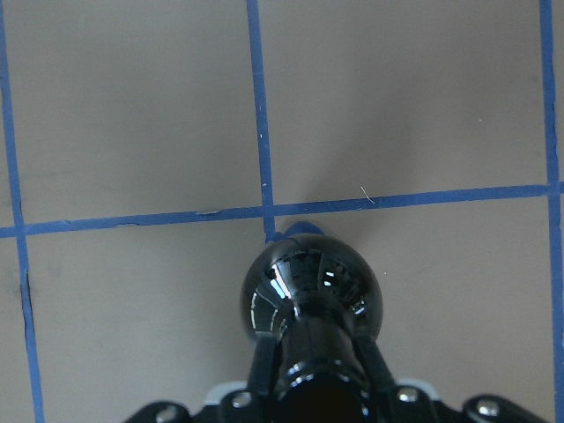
Prompt: From where this photo was taken, how far away is pixel [41, 70]?
Response: approximately 37.8 centimetres

Prompt: What is the depth value of pixel [270, 314]?
Response: approximately 19.7 centimetres

Prompt: Looking at this photo, is pixel [127, 210] or pixel [335, 278] farther from where the picture was taken?
Response: pixel [127, 210]

Prompt: How far does pixel [108, 94] lie from the point of view of this shot?
Response: approximately 37.3 centimetres

Prompt: Is pixel [229, 26] more than 20 centimetres from where the picture was taken?
Response: yes

Prompt: Give the depth of pixel [140, 310] relative to the camera.
Response: approximately 38.3 centimetres

Prompt: Compute the norm of the vector from pixel [41, 70] to pixel [335, 278].
Response: approximately 34.9 centimetres

